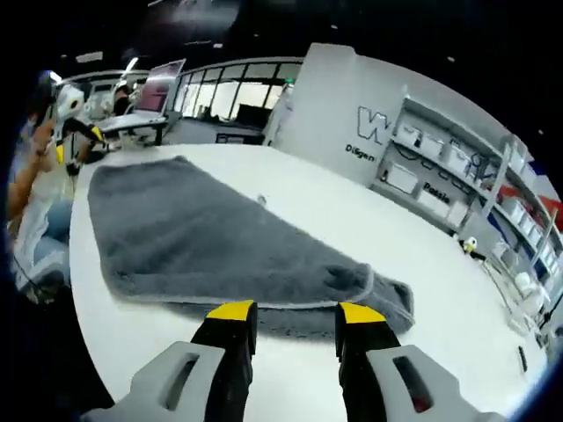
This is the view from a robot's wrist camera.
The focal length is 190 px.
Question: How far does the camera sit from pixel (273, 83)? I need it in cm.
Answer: 332.5 centimetres

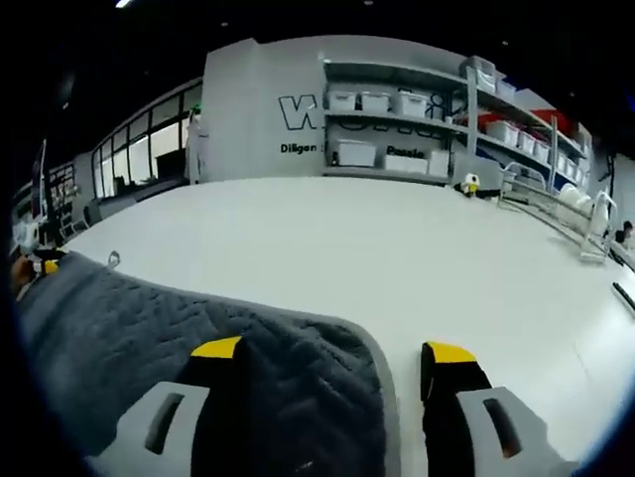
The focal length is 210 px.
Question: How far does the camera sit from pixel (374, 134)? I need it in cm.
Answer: 219.9 centimetres

